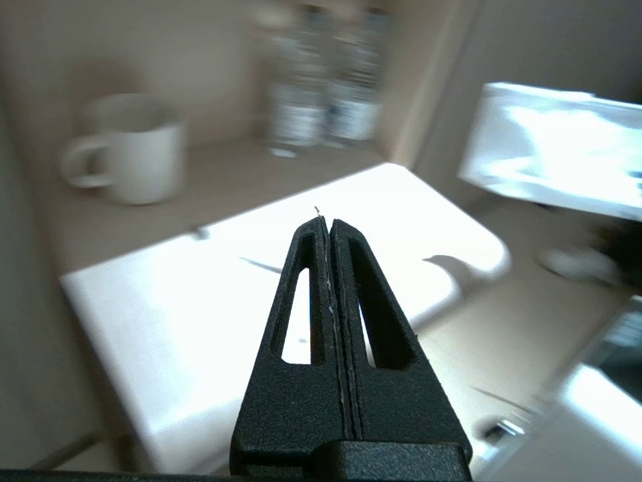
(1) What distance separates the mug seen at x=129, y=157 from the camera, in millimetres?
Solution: Maybe 439 millimetres.
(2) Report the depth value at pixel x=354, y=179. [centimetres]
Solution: The camera is 57.9 centimetres from pixel x=354, y=179.
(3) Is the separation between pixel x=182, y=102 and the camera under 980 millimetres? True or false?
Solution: true
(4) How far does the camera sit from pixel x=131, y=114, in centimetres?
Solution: 51.0 centimetres or so.
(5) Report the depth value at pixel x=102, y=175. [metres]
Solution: Around 0.448 metres.
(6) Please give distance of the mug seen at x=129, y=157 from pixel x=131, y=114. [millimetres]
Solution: Straight line: 101 millimetres.
